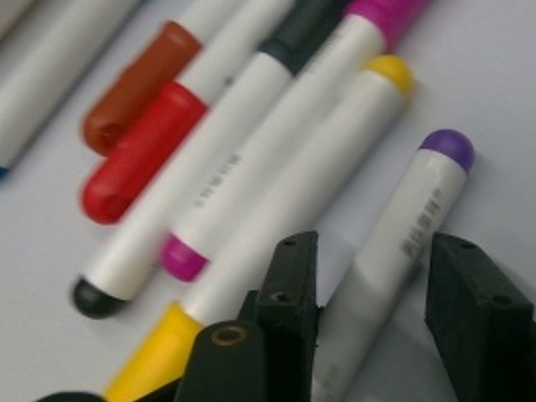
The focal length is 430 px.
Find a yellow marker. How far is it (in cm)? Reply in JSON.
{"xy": [289, 222], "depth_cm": 11.4}
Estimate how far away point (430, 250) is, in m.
0.12
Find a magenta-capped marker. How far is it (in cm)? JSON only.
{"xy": [303, 108], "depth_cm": 12.0}
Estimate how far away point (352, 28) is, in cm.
12.4
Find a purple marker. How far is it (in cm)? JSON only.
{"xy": [397, 244], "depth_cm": 10.7}
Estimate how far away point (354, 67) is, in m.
0.12
